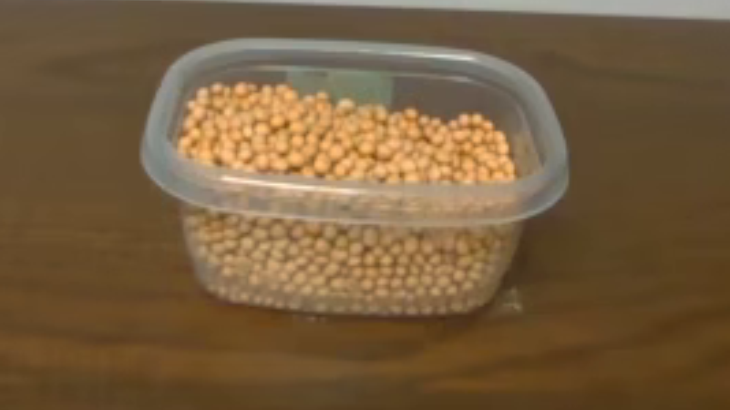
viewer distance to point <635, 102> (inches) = 20.7
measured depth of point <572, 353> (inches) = 13.8
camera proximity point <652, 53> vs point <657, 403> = point <657, 403>
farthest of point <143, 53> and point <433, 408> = point <143, 53>
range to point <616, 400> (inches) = 13.1
